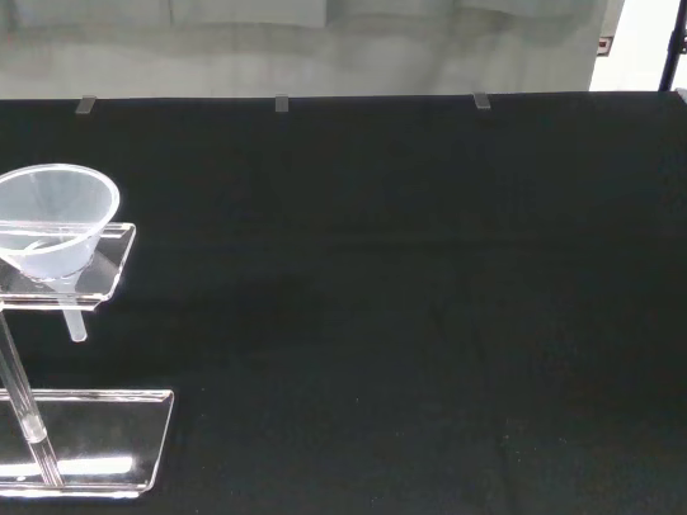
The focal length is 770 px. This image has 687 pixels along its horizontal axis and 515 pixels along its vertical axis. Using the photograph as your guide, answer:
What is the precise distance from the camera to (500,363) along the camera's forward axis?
0.683 metres

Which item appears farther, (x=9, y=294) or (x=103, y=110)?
(x=103, y=110)

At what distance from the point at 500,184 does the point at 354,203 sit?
176mm

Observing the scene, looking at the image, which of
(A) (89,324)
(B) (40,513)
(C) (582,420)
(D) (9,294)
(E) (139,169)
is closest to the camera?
(D) (9,294)

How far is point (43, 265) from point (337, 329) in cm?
31.5

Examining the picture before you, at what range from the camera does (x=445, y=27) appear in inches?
53.16

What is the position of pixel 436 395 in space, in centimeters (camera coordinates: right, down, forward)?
(7.8, 11.7, 65.2)

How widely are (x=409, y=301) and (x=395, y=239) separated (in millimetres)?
100

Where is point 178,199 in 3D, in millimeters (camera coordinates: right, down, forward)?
(-186, -65, 874)

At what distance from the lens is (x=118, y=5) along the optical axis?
1.234m

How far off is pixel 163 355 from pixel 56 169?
0.775 ft

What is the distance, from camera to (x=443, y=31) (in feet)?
4.448

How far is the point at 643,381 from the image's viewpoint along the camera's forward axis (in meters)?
0.670

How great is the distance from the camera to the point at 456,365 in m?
0.679

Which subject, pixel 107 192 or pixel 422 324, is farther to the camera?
pixel 422 324

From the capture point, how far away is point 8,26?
1.249 metres

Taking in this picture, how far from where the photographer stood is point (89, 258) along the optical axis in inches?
18.84

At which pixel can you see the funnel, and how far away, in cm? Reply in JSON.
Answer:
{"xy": [42, 218], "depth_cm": 50.7}
